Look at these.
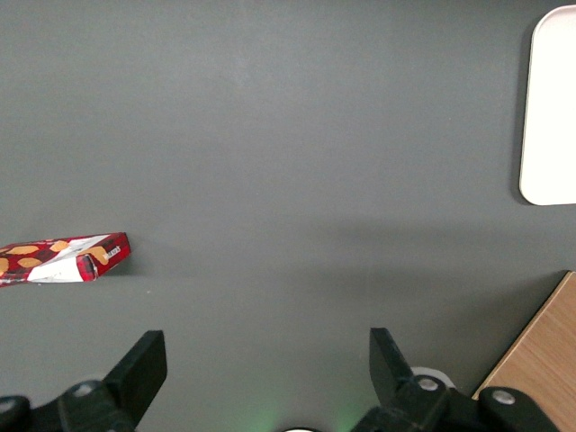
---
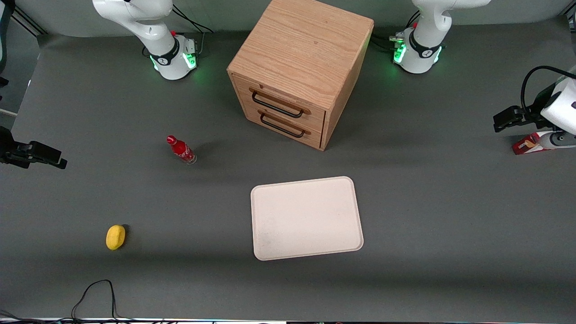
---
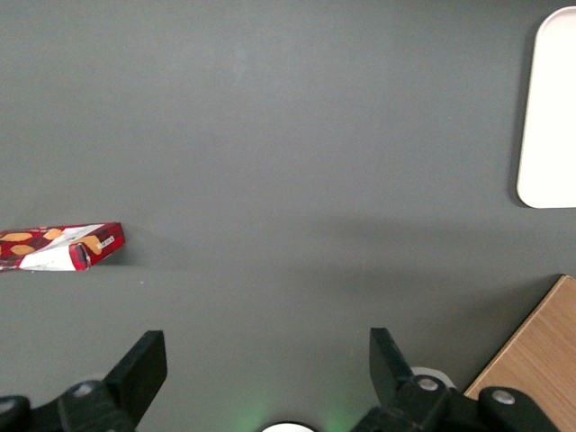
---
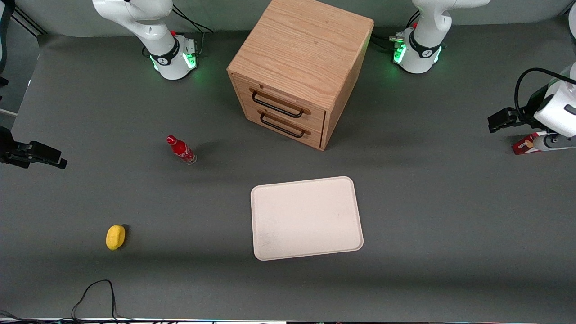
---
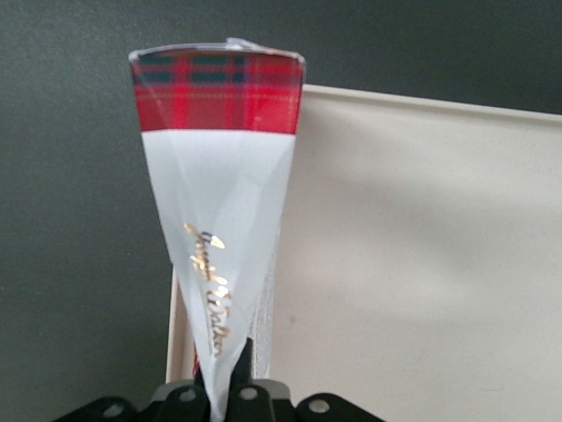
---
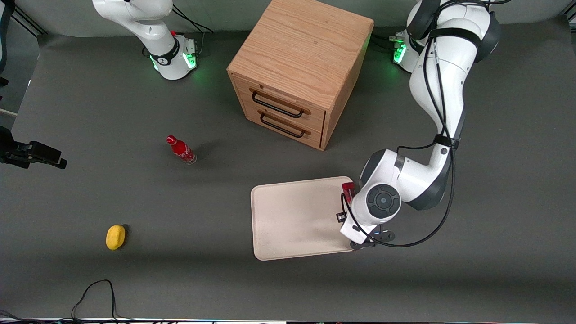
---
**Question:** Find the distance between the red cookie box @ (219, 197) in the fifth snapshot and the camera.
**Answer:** Judging by eye, the red cookie box @ (219, 197) in the fifth snapshot is 4.6 inches from the camera.

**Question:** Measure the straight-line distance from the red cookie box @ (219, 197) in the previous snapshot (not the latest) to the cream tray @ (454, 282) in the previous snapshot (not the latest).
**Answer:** The actual distance between the red cookie box @ (219, 197) in the previous snapshot (not the latest) and the cream tray @ (454, 282) in the previous snapshot (not the latest) is close to 7.2 inches.

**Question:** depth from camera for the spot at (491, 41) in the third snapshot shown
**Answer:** The camera depth at the spot at (491, 41) in the third snapshot shown is 18.7 inches.

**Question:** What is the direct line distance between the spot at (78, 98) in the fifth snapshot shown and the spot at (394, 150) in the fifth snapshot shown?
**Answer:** Straight-line distance, the spot at (78, 98) in the fifth snapshot shown to the spot at (394, 150) in the fifth snapshot shown: 6.7 inches.

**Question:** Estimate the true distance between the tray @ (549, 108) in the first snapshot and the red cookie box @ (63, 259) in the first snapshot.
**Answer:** Between the tray @ (549, 108) in the first snapshot and the red cookie box @ (63, 259) in the first snapshot, the distance is 28.9 inches.

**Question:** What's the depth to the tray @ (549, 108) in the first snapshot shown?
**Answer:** The distance from the camera to the tray @ (549, 108) in the first snapshot shown is 19.5 inches.

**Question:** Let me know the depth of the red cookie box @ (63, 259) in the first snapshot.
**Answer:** The red cookie box @ (63, 259) in the first snapshot lies at roughly 20.0 inches from the camera.

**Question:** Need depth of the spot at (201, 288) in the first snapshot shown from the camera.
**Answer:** From the lens, the spot at (201, 288) in the first snapshot shown is about 24.0 inches away.

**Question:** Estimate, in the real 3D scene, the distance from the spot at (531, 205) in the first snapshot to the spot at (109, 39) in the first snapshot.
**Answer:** The segment joining the spot at (531, 205) in the first snapshot and the spot at (109, 39) in the first snapshot has a length of 27.0 inches.

